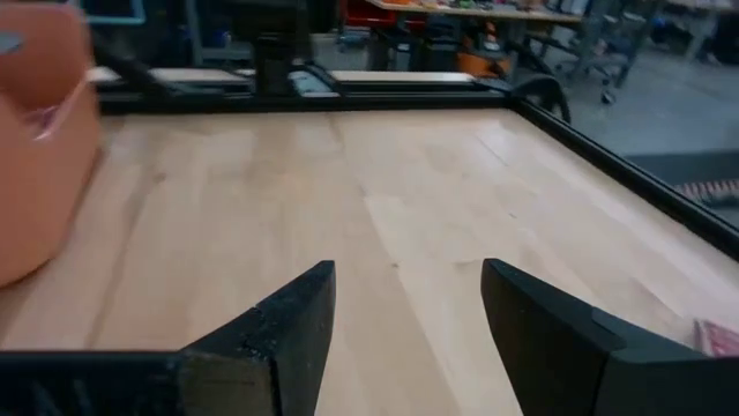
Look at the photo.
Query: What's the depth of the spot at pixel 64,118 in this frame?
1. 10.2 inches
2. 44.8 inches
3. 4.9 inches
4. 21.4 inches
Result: 1.
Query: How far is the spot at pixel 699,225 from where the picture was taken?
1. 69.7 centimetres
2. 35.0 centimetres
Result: 2.
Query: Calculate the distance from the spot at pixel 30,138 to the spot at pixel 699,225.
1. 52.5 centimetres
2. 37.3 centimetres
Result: 1.
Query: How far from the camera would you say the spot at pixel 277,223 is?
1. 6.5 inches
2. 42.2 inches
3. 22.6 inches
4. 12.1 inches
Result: 4.
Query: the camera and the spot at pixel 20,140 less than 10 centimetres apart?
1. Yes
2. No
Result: 2.
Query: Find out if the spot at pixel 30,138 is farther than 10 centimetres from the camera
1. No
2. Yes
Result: 2.
